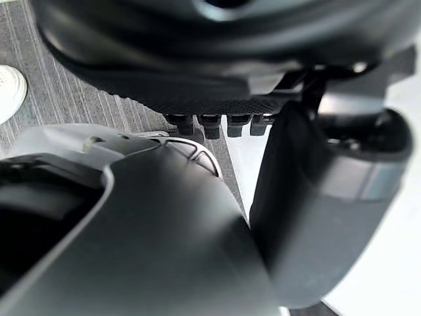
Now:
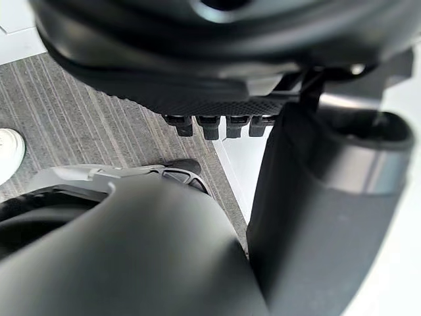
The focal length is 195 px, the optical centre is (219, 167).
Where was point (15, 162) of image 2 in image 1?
[15, 103]
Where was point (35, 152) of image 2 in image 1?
[36, 96]
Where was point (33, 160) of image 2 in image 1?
[33, 105]
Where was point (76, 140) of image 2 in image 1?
[79, 90]
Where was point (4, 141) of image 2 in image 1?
[6, 79]
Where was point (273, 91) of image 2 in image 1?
on the gripper
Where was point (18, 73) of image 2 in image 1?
[28, 11]
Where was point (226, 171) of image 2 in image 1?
[229, 145]
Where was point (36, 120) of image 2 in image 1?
[40, 64]
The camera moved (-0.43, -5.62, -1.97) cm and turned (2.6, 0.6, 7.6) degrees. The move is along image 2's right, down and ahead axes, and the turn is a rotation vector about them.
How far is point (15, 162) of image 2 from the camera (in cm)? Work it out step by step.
Match in image 1: (15, 103)
Lens distortion: too large to triangulate
Depth by eye ≈ 49.9 cm
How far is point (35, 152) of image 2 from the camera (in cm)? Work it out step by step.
Match in image 1: (36, 96)
Lens distortion: small
Corrected for the turn = (36, 96) rotated by (-2.6, -0.6, -7.6) degrees = (27, 130)
Parallax in y = 130 − 152 = -22 px
Pixels from centre = 130 − 167 = -37 px
Depth = (focal length × move down − pixels from centre × move ahead) ÷ parallax = (195 × (-5.62) − (-37) × (-1.97)) ÷ (-22) = (-1095.9 − 72.89) ÷ (-22) = -1168.79 ÷ (-22) = 53.1 cm
